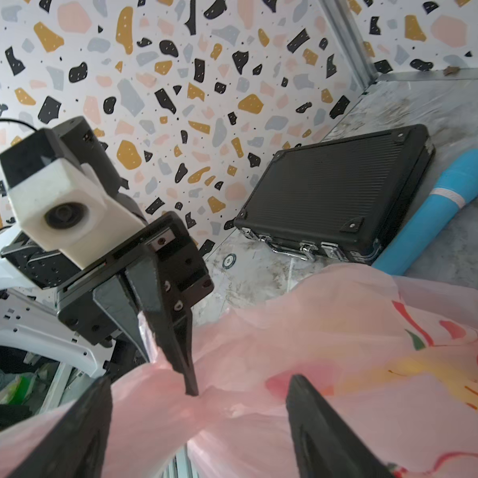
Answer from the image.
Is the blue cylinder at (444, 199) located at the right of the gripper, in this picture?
yes
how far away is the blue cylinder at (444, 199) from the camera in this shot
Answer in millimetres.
328 millimeters
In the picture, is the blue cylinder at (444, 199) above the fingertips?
yes
